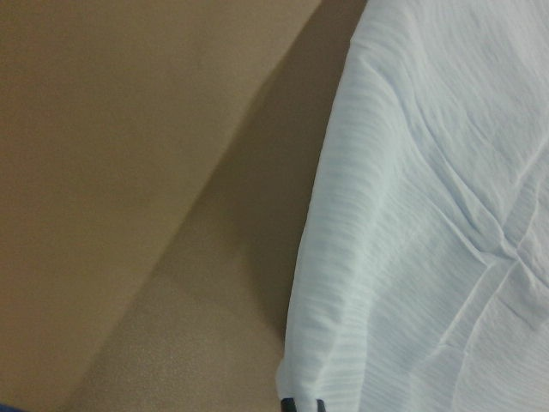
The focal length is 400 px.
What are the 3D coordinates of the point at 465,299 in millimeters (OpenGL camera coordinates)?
(131, -63, -274)

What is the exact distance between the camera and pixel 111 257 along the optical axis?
0.174 meters

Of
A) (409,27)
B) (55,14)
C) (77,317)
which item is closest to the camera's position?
(55,14)

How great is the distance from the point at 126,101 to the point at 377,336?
0.193 m

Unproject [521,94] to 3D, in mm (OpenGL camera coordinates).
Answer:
(159, 73, -256)

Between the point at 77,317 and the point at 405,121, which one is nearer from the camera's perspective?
the point at 77,317

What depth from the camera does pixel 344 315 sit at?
18.2cm

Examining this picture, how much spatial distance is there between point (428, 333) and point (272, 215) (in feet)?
0.480

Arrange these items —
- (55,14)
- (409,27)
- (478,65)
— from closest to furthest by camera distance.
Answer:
(55,14)
(409,27)
(478,65)

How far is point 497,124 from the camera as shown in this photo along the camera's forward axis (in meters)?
0.251

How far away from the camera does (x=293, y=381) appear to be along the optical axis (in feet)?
0.536

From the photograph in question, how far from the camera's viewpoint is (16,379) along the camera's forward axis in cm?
16.8

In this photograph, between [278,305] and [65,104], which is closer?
[65,104]

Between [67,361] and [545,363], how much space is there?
14.59 inches

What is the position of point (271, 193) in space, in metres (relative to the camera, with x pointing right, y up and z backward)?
(-0.002, 0.007, -0.199)

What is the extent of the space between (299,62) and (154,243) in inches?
4.29

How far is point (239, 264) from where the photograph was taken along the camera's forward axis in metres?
0.200

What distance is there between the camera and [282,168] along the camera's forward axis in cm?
19.9

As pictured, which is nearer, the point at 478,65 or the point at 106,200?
the point at 106,200

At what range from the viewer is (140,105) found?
6.55 inches

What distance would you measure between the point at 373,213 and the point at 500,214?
116 millimetres

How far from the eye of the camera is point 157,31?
16.3 cm

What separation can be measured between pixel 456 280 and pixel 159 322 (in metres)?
0.192
